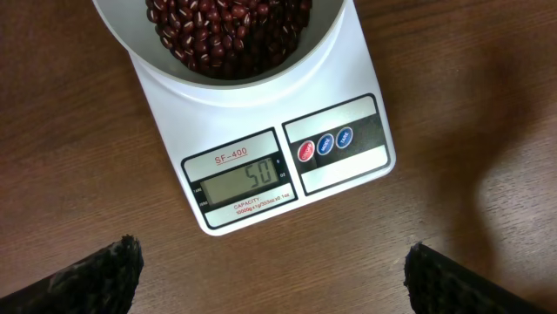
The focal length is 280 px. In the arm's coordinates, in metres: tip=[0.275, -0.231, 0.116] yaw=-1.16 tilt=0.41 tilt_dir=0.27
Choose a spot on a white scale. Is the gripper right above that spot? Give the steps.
White scale: pixel (165, 103)
Where the gripper would land: (268, 197)
Offset right in the image ~ -0.068 m
Offset up in the image ~ 0.064 m
Image right, in the arm's axes = (cos(yaw), sin(yaw)) = (cos(-1.16), sin(-1.16)) = (0.399, -0.917)
Image up, in the arm's axes = (-sin(yaw), cos(yaw)) = (0.917, 0.399)
Move = offset right * image right + offset up * image up = -0.068 * (0.399, -0.917) + 0.064 * (0.917, 0.399) = (0.032, 0.088) m
Goal = tip + move = (0.275, -0.231) + (0.032, 0.088) = (0.307, -0.143) m
Distance to move = sqrt(0.032**2 + 0.088**2) = 0.094 m
Lined up (within 0.02 m)? 0.094 >= 0.02, so no
